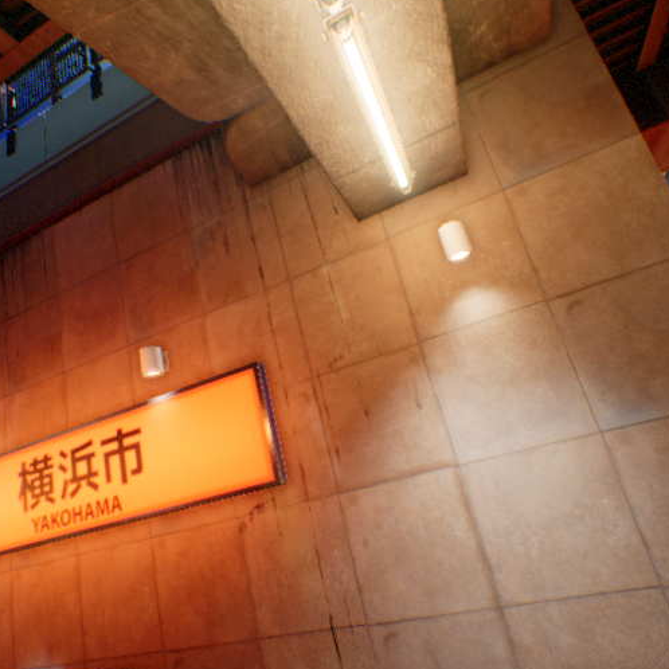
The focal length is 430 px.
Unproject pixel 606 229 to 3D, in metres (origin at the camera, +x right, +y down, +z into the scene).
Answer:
(3.01, -1.15, 4.87)

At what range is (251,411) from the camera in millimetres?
5749

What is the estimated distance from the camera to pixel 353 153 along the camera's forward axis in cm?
472

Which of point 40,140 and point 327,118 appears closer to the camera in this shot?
point 327,118

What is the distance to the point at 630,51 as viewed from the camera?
8.57 metres

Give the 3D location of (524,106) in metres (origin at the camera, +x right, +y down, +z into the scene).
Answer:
(2.35, -2.80, 5.52)

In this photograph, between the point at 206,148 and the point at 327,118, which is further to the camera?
the point at 206,148

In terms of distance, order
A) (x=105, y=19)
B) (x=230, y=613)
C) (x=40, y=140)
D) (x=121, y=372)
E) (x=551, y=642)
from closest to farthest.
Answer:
(x=105, y=19) < (x=551, y=642) < (x=230, y=613) < (x=121, y=372) < (x=40, y=140)

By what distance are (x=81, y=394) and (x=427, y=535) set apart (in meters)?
6.02

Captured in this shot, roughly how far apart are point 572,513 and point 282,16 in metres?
5.15

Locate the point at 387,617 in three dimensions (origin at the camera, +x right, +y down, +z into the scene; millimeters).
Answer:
(606, 3255, 4769)

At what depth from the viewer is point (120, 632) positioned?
5.97 metres

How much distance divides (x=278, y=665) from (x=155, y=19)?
708 centimetres

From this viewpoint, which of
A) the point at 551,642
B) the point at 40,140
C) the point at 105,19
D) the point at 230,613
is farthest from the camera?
the point at 40,140

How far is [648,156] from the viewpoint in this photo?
16.0ft

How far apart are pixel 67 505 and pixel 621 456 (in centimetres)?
757

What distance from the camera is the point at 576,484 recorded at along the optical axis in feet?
14.5

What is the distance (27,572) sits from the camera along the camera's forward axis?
22.4 ft

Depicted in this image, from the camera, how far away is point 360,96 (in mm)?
3979

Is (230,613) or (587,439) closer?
(587,439)

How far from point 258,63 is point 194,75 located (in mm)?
1823

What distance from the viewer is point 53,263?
8169mm

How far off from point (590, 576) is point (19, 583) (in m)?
8.37
